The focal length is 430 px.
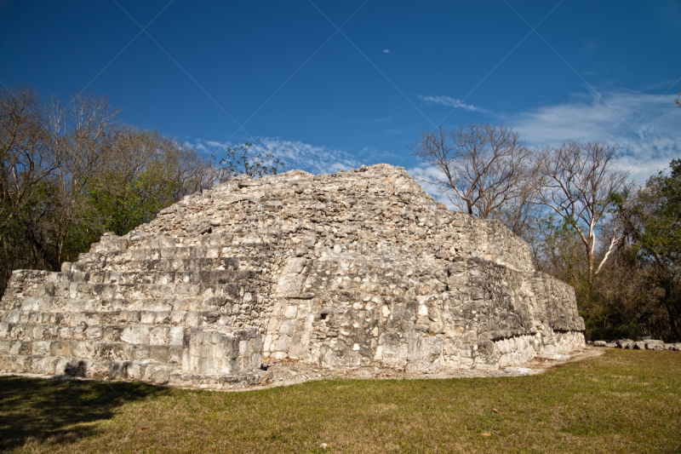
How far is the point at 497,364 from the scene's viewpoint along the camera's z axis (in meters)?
10.4

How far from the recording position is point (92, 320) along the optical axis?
1007cm

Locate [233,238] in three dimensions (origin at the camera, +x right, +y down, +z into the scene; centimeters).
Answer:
(-276, 31, 1116)

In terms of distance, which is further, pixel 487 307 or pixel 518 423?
pixel 487 307

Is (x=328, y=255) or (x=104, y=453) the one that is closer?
(x=104, y=453)

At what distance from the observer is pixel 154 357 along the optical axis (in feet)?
29.5

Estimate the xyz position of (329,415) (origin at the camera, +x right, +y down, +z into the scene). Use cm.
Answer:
(-17, 283, 651)

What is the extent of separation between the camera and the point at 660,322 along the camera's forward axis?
82.8ft

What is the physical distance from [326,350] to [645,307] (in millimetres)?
23336

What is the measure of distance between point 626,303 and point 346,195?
20783 millimetres

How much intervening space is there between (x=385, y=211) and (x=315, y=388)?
20.6ft

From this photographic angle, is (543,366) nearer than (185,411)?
No

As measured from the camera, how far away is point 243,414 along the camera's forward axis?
6.46 meters

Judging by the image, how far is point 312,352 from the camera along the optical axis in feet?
32.6

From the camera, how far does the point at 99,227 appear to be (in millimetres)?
20859

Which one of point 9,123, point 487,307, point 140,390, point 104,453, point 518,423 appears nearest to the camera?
point 104,453

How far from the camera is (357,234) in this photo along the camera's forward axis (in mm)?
12492

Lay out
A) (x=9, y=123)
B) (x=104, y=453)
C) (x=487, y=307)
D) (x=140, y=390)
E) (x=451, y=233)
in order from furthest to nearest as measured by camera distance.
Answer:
(x=9, y=123) → (x=451, y=233) → (x=487, y=307) → (x=140, y=390) → (x=104, y=453)

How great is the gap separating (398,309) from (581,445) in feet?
17.2

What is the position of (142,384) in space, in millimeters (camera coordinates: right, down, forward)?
(-3658, 2910, 8000)

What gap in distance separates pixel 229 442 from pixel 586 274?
27.8 metres

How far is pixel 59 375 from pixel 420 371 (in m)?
7.61

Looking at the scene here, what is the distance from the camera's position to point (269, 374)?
8570 mm
